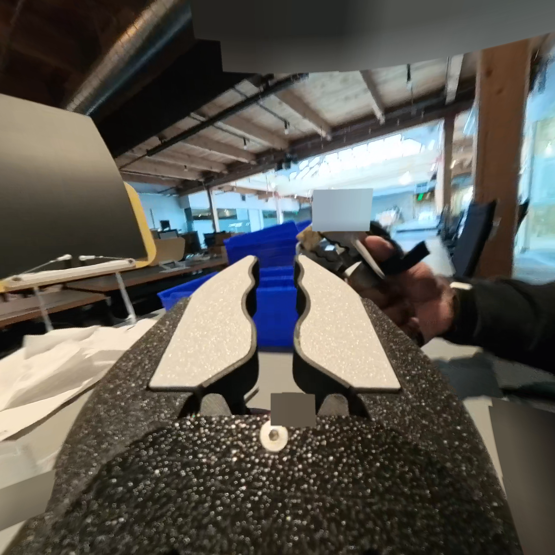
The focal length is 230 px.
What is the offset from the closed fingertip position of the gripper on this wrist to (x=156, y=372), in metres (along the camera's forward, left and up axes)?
(-0.078, 0.033, -0.038)

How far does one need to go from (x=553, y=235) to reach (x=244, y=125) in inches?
225.97

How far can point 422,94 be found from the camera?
15.119 feet

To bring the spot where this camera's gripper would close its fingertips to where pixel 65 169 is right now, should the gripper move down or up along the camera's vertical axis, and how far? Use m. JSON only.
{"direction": "up", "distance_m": 0.237}

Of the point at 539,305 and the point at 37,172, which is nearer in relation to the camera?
the point at 539,305

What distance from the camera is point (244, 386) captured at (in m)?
0.074

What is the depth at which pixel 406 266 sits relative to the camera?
21.5 centimetres

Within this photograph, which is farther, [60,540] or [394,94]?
[394,94]

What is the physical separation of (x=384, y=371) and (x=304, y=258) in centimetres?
6.8

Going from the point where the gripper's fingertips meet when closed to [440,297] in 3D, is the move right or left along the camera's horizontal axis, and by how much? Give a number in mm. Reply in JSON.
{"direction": "right", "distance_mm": 169}

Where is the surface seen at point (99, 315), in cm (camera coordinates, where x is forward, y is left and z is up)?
(170.0, 130.1, -27.8)

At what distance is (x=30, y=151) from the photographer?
0.501 m

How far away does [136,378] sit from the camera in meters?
0.064

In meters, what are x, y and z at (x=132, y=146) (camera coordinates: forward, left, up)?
(3.311, 2.061, 1.864)

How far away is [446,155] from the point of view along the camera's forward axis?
4732 millimetres

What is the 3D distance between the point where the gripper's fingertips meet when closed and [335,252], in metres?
0.125

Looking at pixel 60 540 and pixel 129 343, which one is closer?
pixel 60 540

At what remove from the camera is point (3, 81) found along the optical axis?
2927 millimetres

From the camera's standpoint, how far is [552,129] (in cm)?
355.8

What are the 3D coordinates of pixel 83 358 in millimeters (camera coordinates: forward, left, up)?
(333, 276, -116)

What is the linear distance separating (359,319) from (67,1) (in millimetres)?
3940

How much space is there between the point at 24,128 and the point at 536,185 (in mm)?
6026

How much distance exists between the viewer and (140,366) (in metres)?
0.067

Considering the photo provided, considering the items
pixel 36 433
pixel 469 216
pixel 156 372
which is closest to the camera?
pixel 156 372

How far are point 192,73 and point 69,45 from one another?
1476mm

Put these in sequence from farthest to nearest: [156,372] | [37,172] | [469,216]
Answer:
[469,216] → [37,172] → [156,372]

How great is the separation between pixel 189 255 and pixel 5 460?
310.2cm
